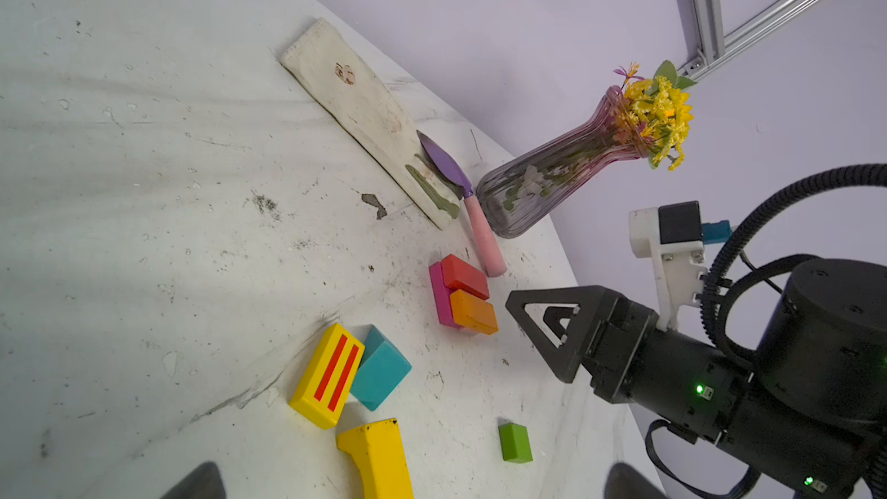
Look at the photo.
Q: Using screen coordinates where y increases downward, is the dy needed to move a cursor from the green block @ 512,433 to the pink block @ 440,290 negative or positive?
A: Negative
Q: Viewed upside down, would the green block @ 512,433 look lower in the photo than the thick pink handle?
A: No
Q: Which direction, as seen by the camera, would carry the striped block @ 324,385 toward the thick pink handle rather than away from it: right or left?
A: Right
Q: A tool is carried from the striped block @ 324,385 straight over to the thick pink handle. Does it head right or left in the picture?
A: Right
